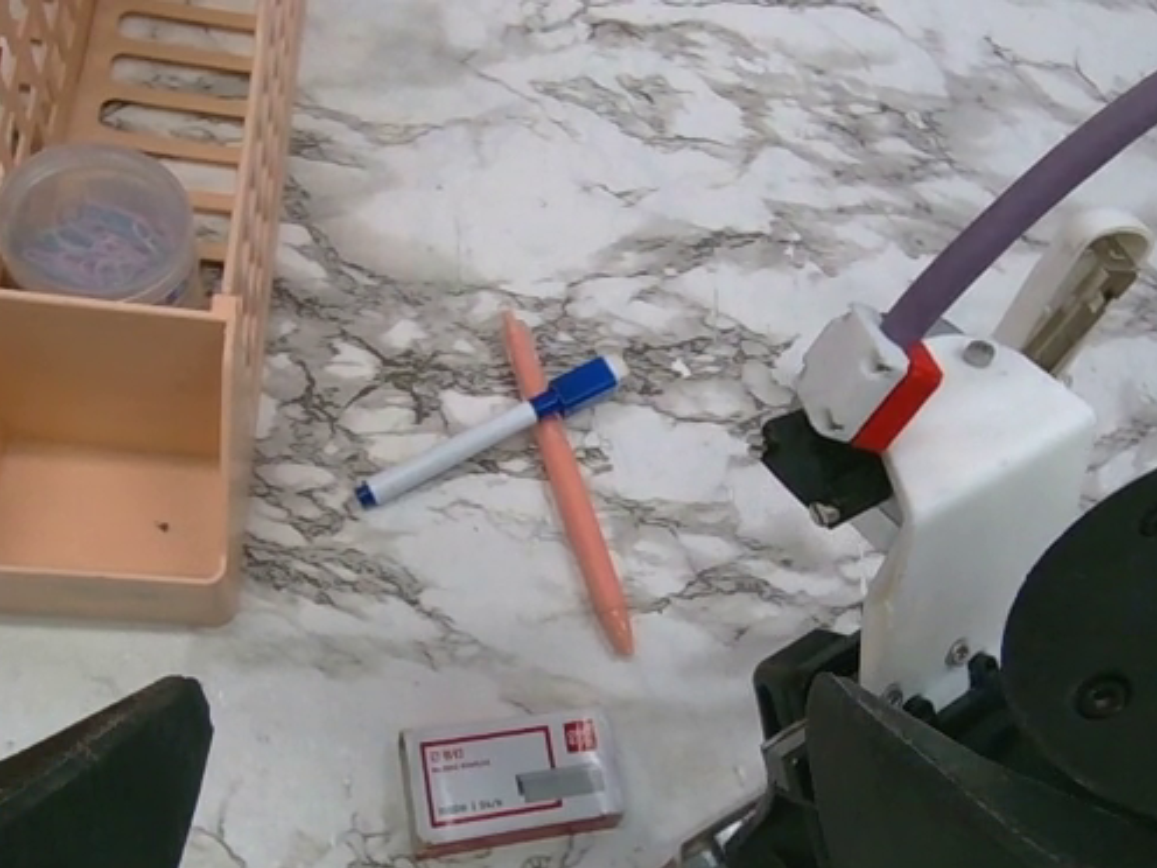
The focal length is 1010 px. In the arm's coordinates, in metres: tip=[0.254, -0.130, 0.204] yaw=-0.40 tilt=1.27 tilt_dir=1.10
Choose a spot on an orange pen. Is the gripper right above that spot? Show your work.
Orange pen: pixel (554, 444)
Where the gripper would land: (394, 857)
Gap right in the picture ≈ 0.050 m
Gap up in the picture ≈ 0.148 m
Picture right, in the arm's axes = (cos(yaw), sin(yaw)) = (cos(-0.40), sin(-0.40)) = (0.921, -0.389)
Picture up, in the arm's axes = (-sin(yaw), cos(yaw)) = (0.389, 0.921)
Move = gap right × picture right + gap up × picture up = 0.050 × (0.921, -0.389) + 0.148 × (0.389, 0.921) = (0.104, 0.117) m
New position = tip + move = (0.254, -0.130) + (0.104, 0.117) = (0.358, -0.013) m
Length of the move = √(0.104² + 0.117²) = 0.157 m
Lined up (within 0.02 m)? 0.157 ≥ 0.02, so no
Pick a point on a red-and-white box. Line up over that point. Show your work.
Red-and-white box: pixel (512, 780)
Where the gripper would land: (394, 857)
Gap right in the picture ≈ 0.035 m
Gap up in the picture ≈ 0.022 m
Picture right, in the arm's axes = (cos(yaw), sin(yaw)) = (cos(-0.40), sin(-0.40)) = (0.921, -0.389)
Picture up, in the arm's axes = (-sin(yaw), cos(yaw)) = (0.389, 0.921)
Move = gap right × picture right + gap up × picture up = 0.035 × (0.921, -0.389) + 0.022 × (0.389, 0.921) = (0.041, 0.007) m
New position = tip + move = (0.254, -0.130) + (0.041, 0.007) = (0.295, -0.123) m
Length of the move = √(0.041² + 0.007²) = 0.042 m
Lined up before the move (within 0.02 m)? 0.042 ≥ 0.02, so no
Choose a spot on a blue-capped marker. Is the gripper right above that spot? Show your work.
Blue-capped marker: pixel (588, 383)
Where the gripper would land: (394, 857)
Gap right in the picture ≈ 0.060 m
Gap up in the picture ≈ 0.166 m
Picture right, in the arm's axes = (cos(yaw), sin(yaw)) = (cos(-0.40), sin(-0.40)) = (0.921, -0.389)
Picture up, in the arm's axes = (-sin(yaw), cos(yaw)) = (0.389, 0.921)
Move = gap right × picture right + gap up × picture up = 0.060 × (0.921, -0.389) + 0.166 × (0.389, 0.921) = (0.120, 0.130) m
New position = tip + move = (0.254, -0.130) + (0.120, 0.130) = (0.374, 0.000) m
Length of the move = √(0.120² + 0.130²) = 0.177 m
Lined up (within 0.02 m)? 0.177 ≥ 0.02, so no
